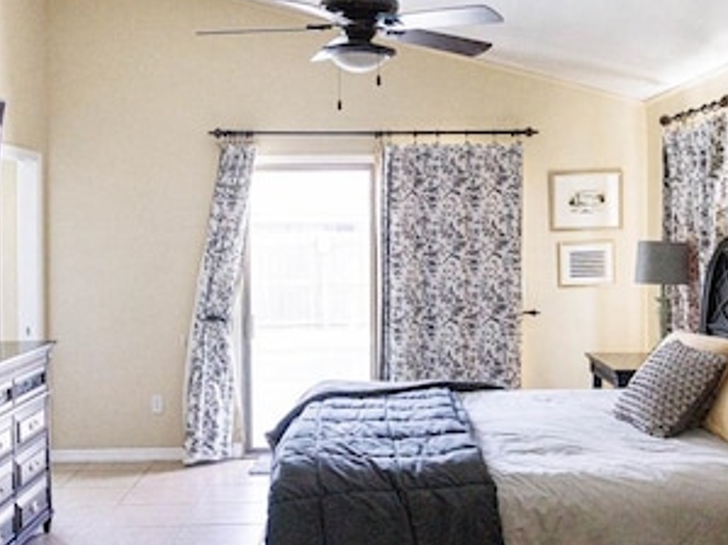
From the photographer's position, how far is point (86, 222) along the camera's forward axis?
20.3ft

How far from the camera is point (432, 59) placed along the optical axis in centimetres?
613

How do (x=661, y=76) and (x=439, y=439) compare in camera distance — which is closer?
(x=439, y=439)

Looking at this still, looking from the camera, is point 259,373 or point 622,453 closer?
point 622,453

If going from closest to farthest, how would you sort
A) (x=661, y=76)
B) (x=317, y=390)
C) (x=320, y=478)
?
1. (x=320, y=478)
2. (x=317, y=390)
3. (x=661, y=76)

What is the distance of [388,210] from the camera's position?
20.0ft

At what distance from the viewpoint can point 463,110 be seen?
6.14 metres

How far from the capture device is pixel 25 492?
4.44m

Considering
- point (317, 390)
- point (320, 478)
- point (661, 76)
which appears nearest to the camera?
point (320, 478)

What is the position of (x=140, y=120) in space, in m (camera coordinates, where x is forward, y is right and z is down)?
(6.15, -1.51, -1.04)

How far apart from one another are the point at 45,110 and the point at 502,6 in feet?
10.5

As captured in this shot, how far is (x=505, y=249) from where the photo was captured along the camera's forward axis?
239 inches

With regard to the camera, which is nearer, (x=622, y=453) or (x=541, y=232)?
(x=622, y=453)

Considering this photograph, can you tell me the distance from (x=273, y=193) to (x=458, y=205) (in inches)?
50.7

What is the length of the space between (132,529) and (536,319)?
2.97 meters

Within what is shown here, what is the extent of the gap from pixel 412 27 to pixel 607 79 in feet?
8.06

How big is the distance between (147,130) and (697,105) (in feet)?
11.7

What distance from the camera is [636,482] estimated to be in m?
2.90

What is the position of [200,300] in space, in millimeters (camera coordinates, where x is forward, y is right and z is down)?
(6083, -1084, 183)

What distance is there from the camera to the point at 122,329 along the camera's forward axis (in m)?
6.21

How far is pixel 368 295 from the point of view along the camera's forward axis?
628 centimetres

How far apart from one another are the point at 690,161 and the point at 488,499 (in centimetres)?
306

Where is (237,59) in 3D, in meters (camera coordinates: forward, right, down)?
(6.13, -0.86, -1.45)
